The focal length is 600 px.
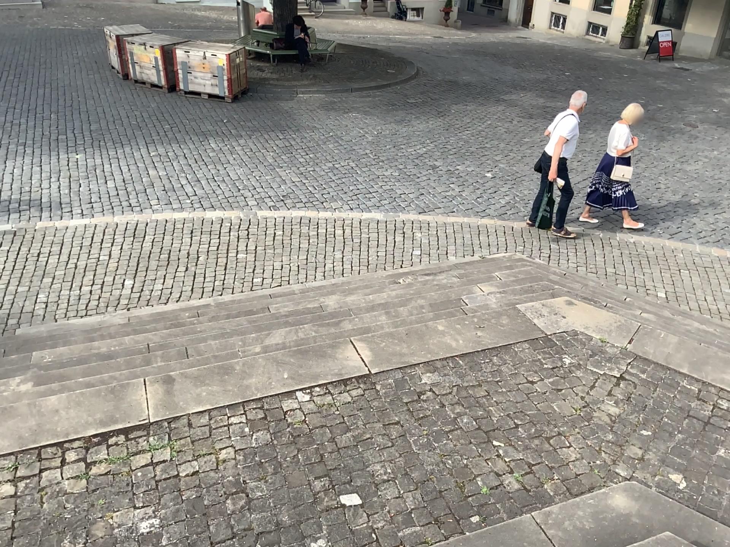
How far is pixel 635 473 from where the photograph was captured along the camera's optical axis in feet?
9.23

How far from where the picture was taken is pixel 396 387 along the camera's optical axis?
332 cm

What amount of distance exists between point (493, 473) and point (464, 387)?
604 millimetres

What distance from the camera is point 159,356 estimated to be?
4004 mm

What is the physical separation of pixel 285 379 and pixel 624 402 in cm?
184

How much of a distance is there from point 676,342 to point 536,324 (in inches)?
33.0

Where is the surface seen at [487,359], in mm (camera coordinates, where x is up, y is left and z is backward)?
(-502, -758, -3564)

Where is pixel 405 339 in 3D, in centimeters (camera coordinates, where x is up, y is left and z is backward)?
(-41, -29, -376)

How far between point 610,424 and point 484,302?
1.50 m

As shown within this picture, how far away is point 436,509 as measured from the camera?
8.54 ft

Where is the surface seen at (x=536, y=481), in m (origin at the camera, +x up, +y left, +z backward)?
(-0.95, -0.81, -2.77)

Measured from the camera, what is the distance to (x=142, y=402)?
313cm

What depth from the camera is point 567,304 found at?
4129 millimetres

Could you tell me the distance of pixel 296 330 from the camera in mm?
4297

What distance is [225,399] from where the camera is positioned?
3.14 metres

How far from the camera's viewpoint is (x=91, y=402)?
124 inches
